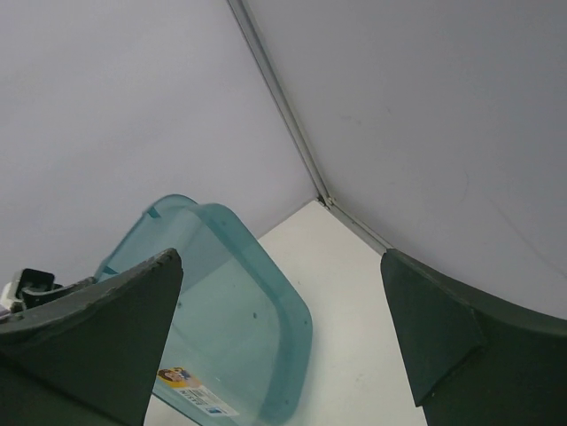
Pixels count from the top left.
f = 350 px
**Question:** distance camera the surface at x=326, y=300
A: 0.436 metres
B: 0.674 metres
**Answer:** B

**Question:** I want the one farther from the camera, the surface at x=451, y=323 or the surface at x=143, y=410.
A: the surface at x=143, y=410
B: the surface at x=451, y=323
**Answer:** A

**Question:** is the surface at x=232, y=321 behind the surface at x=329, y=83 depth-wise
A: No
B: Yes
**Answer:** A

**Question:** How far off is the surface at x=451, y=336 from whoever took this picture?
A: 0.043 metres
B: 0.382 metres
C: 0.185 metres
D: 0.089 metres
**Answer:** D

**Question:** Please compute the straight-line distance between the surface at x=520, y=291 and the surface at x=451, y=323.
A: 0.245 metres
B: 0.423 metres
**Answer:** B

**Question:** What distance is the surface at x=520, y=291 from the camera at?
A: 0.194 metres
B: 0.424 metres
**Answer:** B

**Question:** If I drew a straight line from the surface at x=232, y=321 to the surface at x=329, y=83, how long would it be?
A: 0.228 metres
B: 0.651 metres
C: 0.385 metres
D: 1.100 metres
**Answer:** C

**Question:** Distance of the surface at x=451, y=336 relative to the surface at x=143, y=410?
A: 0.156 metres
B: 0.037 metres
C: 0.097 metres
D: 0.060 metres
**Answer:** C

